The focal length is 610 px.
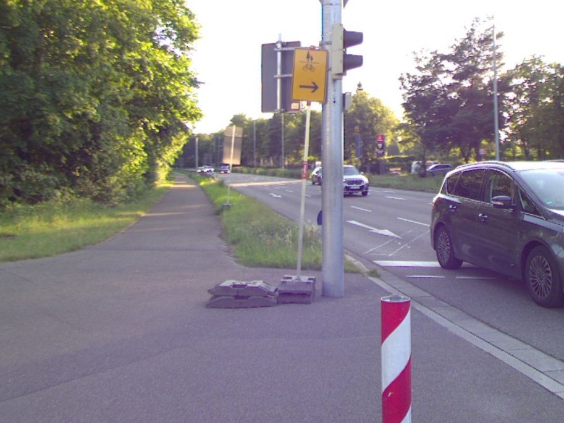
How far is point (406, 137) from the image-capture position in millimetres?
71529

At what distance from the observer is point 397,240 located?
13.0 m

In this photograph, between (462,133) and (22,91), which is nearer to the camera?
(22,91)

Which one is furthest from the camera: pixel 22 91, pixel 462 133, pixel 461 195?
pixel 462 133

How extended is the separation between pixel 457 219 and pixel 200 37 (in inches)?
868

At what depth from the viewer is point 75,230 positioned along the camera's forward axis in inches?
557

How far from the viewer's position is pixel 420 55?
187 feet

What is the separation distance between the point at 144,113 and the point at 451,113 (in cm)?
3472

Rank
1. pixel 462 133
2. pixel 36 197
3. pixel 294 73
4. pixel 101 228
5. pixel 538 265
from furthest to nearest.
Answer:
pixel 462 133
pixel 36 197
pixel 101 228
pixel 294 73
pixel 538 265

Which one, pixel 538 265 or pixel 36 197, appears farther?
pixel 36 197

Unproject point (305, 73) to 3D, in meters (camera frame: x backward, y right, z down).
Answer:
(-7.35, 0.29, -1.61)

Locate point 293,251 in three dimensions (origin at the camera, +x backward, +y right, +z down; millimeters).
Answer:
(-10645, 215, 648)

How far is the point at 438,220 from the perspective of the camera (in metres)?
9.86

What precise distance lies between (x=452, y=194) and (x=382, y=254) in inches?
90.7

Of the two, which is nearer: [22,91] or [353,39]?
[353,39]

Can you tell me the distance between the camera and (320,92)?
24.1ft

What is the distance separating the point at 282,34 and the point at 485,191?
3.53 meters

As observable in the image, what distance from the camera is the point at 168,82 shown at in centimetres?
2632

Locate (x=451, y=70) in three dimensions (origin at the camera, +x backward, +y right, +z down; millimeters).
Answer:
(-55916, 16026, -12751)

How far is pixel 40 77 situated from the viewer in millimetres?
16816

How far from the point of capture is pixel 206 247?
12.3 m

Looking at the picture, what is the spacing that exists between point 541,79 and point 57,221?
232 ft

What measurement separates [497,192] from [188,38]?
23006 mm
